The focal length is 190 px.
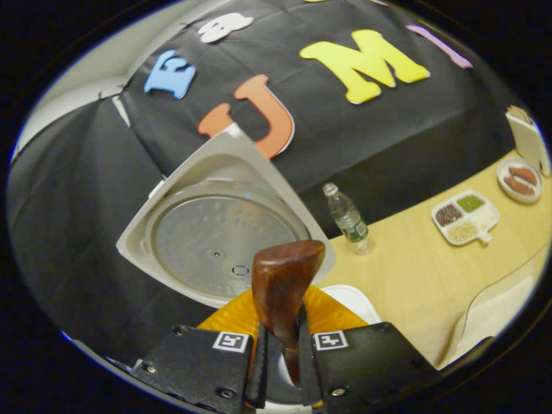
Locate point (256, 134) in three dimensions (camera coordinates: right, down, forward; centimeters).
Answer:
(-6.2, -25.5, 53.4)

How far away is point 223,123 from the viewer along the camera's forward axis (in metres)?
0.53

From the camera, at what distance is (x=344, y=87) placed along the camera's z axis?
0.42m

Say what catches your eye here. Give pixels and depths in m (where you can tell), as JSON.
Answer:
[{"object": "open rice cooker", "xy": [219, 230]}, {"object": "wooden spoon", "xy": [284, 281], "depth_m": 0.069}]

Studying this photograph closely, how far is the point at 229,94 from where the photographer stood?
1.595 feet

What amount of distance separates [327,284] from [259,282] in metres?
0.42

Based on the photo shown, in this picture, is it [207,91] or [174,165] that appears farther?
[174,165]

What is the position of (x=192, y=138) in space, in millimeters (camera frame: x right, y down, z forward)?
(-297, -275, 568)

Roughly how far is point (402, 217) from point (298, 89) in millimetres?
531

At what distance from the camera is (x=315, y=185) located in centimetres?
54.8

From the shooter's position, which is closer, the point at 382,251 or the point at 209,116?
the point at 382,251

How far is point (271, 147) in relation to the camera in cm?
53.7

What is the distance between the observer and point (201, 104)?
0.52m

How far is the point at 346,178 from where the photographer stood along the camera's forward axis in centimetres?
52.1

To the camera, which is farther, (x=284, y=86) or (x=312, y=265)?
(x=284, y=86)

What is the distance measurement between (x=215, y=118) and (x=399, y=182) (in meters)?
0.64

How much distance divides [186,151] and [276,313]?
66.7 cm

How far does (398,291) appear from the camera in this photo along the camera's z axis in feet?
0.89
